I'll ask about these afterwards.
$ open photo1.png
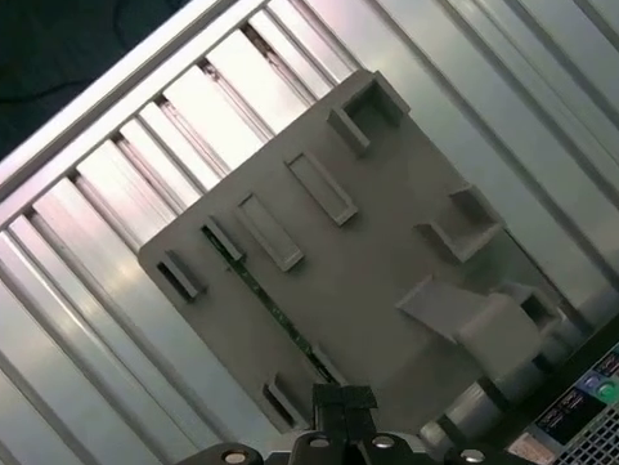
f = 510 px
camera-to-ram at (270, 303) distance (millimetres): 345
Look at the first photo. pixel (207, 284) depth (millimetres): 345
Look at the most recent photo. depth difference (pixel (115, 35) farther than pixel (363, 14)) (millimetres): 796
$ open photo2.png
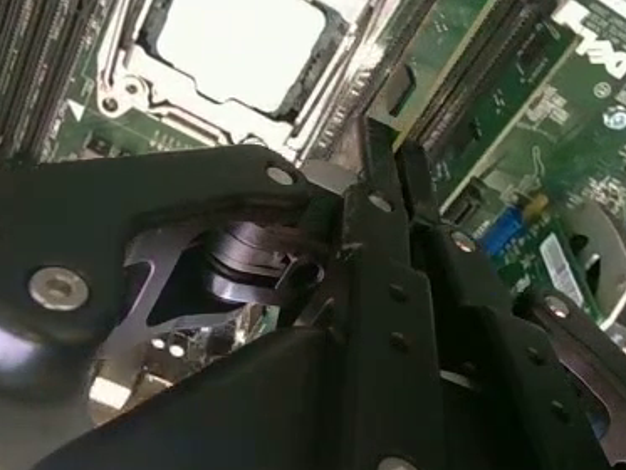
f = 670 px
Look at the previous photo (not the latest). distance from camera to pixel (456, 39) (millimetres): 358
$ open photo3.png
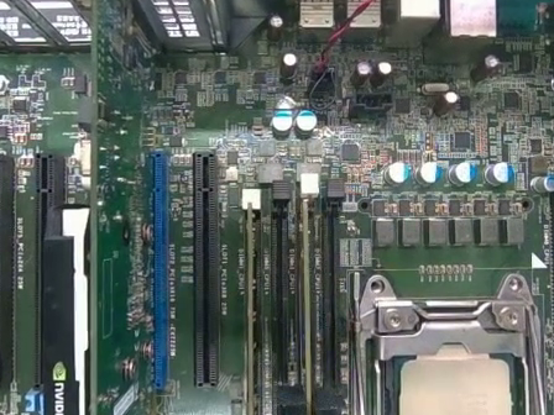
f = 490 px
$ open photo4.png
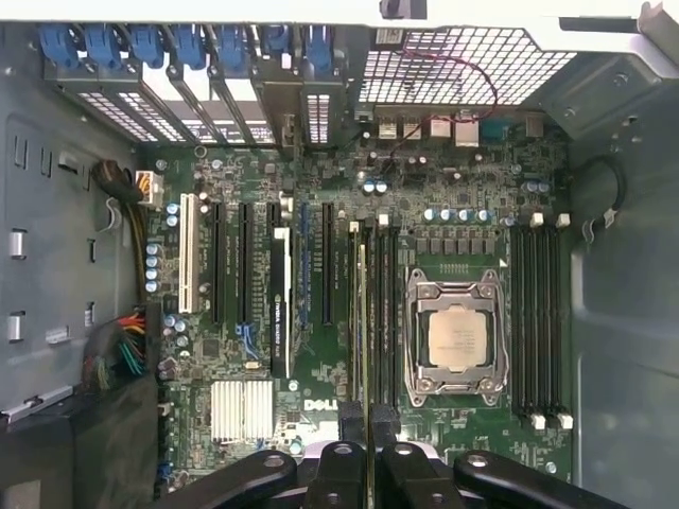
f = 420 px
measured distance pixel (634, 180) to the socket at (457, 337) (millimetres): 154
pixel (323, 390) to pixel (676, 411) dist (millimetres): 215
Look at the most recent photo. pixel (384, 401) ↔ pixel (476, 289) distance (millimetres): 109
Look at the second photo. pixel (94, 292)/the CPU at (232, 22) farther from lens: CPU at (232, 22)
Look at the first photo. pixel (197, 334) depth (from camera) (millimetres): 347
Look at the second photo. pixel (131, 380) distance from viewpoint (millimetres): 273
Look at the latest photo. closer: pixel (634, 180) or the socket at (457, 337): pixel (634, 180)
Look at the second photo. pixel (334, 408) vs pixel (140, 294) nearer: pixel (334, 408)
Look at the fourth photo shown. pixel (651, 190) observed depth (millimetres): 246
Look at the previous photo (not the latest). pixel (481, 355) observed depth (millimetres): 189
